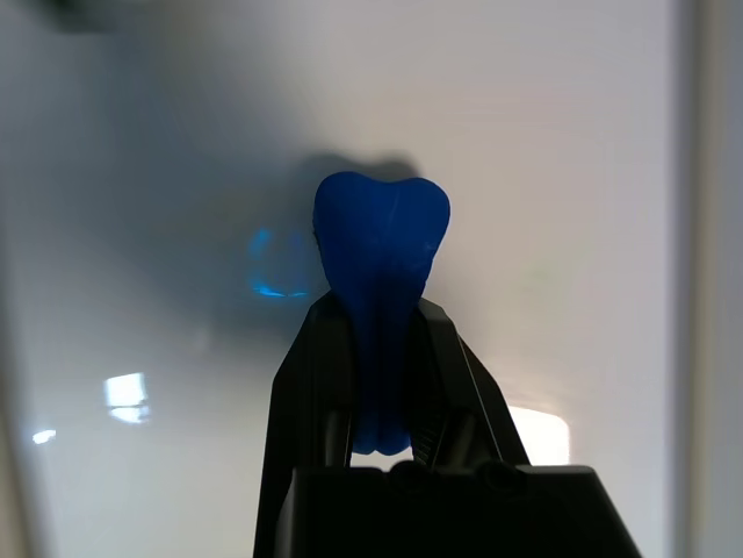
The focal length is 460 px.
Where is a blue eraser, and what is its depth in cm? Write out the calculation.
Location: (380, 231)
Opposite edges: (361, 452), (384, 182)
Span in pixels = √((384 - 361)² + (452 - 182)²) = 271 px
Actual span ≈ 7.2 cm
Depth = focal length × actual span / span in pixels = 460 × 7.2 / 271 = 12.2 cm
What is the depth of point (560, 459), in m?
0.185
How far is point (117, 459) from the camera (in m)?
0.154
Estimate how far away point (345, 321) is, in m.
0.111
